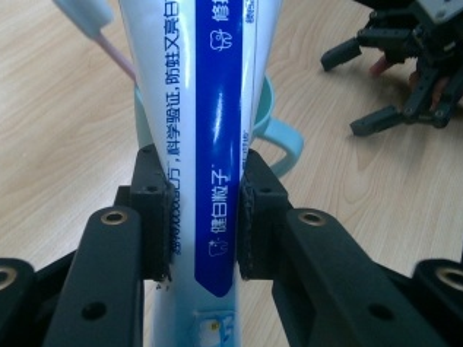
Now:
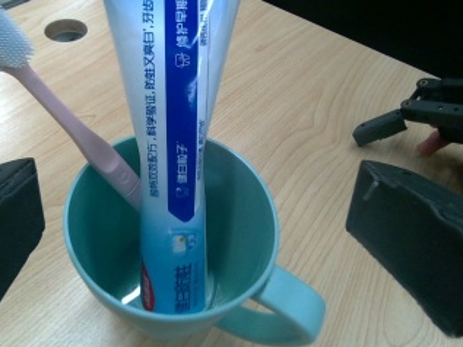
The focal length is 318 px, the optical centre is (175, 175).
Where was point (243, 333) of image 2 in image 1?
hidden
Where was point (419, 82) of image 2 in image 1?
[371, 14]
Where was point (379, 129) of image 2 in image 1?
[340, 54]
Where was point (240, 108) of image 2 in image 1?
hidden
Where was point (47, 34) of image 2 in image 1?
out of view
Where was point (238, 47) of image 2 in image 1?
out of view
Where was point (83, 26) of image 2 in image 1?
out of view
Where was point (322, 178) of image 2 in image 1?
[297, 95]
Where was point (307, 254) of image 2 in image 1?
hidden
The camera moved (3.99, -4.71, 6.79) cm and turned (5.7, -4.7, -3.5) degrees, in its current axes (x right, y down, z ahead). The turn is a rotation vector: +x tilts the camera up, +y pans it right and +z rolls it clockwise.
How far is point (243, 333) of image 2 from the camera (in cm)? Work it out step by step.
In image 1: hidden, so can't triangulate
Estimated depth ≈ 16.6 cm
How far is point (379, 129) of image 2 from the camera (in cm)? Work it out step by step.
In image 1: (340, 54)
Lens distortion: small
Without the rotation = (340, 54) rotated by (-5.7, 4.7, 3.5) degrees = (375, 95)
Disparity in y = 95 - 129 = -34 px
Pixels from centre = 95 - 175 = -80 px
Depth = (focal length · move down - pixels from centre · move ahead) / disparity = (318 · (-4.71) - (-80) · 6.79) / (-34) = (-1497.78 - (-543.2)) / (-34) = -954.58 / (-34) = 28.1 cm
